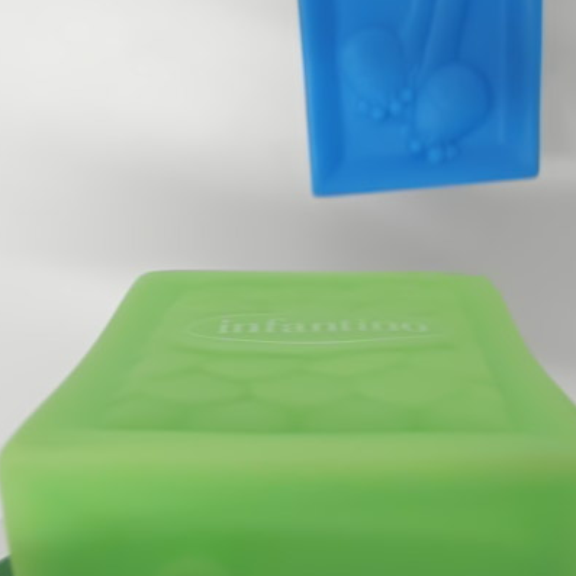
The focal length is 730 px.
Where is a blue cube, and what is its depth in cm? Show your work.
Location: (422, 25)
Endpoints: (305, 70), (539, 52)
Apparent size = sqrt((539 - 305)**2 + (70 - 52)**2) = 235 px
Real size ~ 5.2 cm
Distance = focal length * real size / apparent size = 730 * 5.2 / 235 = 16.2 cm
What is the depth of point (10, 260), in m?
0.230
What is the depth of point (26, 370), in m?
0.240
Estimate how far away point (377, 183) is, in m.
0.174
